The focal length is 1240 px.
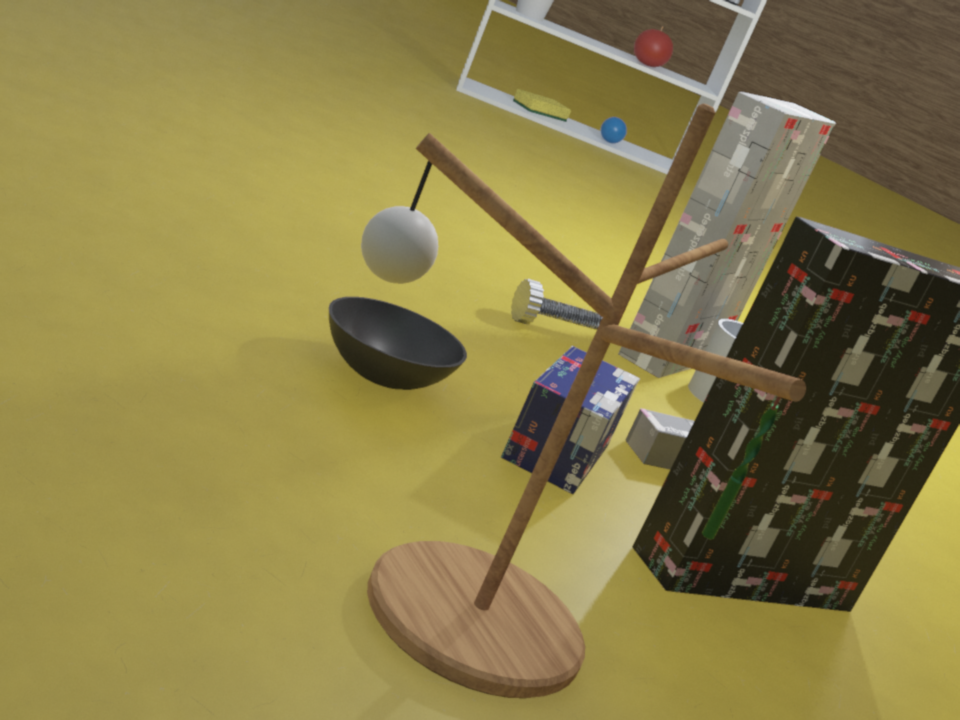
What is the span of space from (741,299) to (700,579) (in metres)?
0.608

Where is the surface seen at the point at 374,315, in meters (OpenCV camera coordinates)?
(-0.095, -0.040, 1.110)

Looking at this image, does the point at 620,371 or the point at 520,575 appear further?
the point at 620,371

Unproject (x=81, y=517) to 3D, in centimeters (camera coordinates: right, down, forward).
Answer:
(-23.0, 9.1, 71.3)

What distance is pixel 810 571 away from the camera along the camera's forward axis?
0.953 meters

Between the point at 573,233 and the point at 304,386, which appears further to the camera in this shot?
the point at 573,233

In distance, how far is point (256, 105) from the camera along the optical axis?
1.806m

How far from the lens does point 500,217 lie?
67.3 cm

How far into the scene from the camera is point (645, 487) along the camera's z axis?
1.068 meters

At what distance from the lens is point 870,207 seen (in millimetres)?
3536

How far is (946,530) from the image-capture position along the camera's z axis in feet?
4.145

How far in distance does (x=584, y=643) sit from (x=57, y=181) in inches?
28.73

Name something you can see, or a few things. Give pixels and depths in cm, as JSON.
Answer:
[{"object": "ball", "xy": [399, 245], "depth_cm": 66.5}, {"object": "box", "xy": [825, 443], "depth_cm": 89.2}]

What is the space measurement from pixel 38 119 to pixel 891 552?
99.5 centimetres

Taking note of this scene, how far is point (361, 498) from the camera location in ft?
2.820

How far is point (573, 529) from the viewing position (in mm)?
941

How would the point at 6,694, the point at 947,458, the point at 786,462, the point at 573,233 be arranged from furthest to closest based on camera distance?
the point at 573,233, the point at 947,458, the point at 786,462, the point at 6,694

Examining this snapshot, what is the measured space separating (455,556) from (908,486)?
0.373 metres
